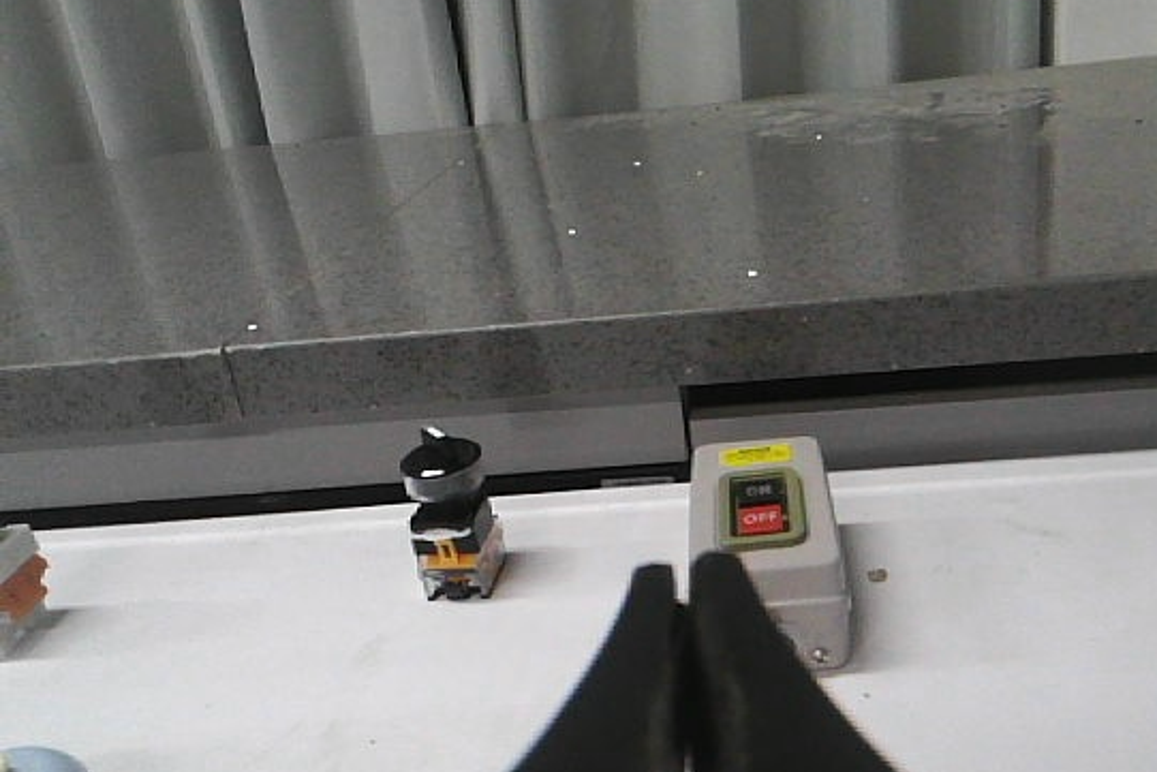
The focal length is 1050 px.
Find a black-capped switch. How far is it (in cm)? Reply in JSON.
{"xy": [452, 516], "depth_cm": 45.0}
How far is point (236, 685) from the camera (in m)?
0.430
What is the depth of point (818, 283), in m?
0.517
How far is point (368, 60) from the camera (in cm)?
108.5
